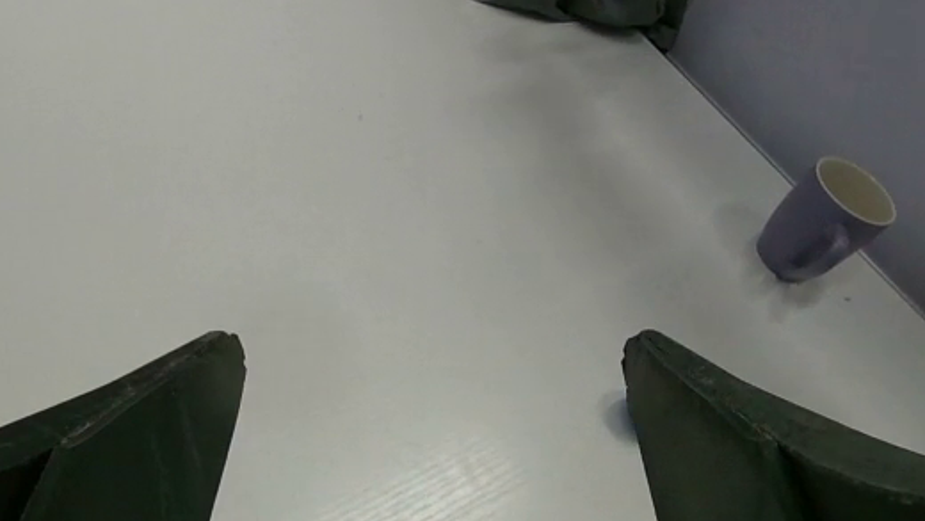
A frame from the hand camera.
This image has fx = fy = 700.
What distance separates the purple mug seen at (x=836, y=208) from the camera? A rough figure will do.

About 59 cm

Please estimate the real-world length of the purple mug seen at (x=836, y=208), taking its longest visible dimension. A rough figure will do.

About 12 cm

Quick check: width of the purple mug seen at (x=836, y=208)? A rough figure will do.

About 7 cm

